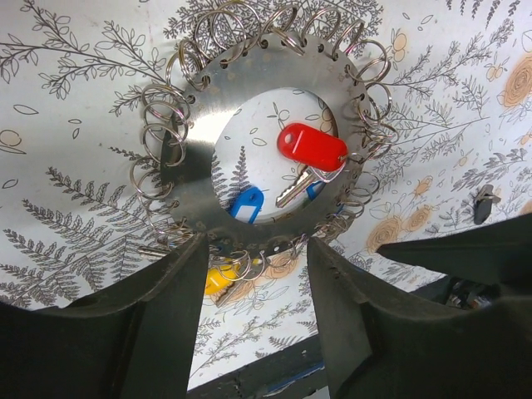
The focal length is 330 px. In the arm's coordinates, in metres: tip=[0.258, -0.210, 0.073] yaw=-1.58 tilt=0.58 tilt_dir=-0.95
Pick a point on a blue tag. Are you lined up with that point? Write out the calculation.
Blue tag: pixel (246, 208)
Going straight down, the gripper lands at: (216, 193)
Gap right in the image ≈ 0.019 m
Gap up in the image ≈ -0.017 m
Image right, in the arm's axes = (cos(yaw), sin(yaw)) = (cos(-1.58), sin(-1.58)) = (-0.009, -1.000)
Image up, in the arm's axes = (-sin(yaw), cos(yaw)) = (1.000, -0.009)
Move = gap right × image right + gap up × image up = 0.019 × (-0.009, -1.000) + (-0.017) × (1.000, -0.009) = (-0.017, -0.019) m
Goal = tip + move = (0.258, -0.210) + (-0.017, -0.019) = (0.241, -0.229) m
Distance to move = √((-0.017)² + (-0.019)²) = 0.025 m
Lined up (within 0.02 m)? 0.025 ≥ 0.02, so no
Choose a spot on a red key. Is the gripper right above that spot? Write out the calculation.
Red key: pixel (302, 143)
Going straight down, the gripper lands at: (216, 193)
Gap right in the image ≈ 0.055 m
Gap up in the image ≈ 0.022 m
Image right, in the arm's axes = (cos(yaw), sin(yaw)) = (cos(-1.58), sin(-1.58)) = (-0.009, -1.000)
Image up, in the arm's axes = (-sin(yaw), cos(yaw)) = (1.000, -0.009)
Move = gap right × image right + gap up × image up = 0.055 × (-0.009, -1.000) + 0.022 × (1.000, -0.009) = (0.022, -0.055) m
Goal = tip + move = (0.258, -0.210) + (0.022, -0.055) = (0.280, -0.265) m
Distance to move = √(0.022² + (-0.055)²) = 0.059 m
Lined up (within 0.02 m)? 0.059 ≥ 0.02, so no
